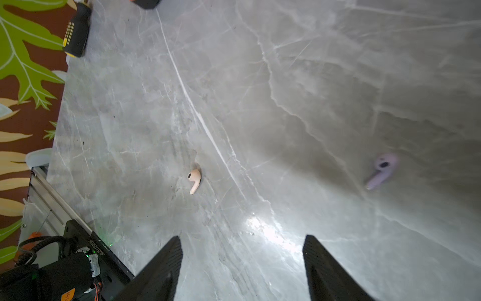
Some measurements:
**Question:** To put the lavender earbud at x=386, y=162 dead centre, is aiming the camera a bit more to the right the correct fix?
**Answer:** yes

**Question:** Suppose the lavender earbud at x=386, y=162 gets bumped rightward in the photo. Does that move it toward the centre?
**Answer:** no

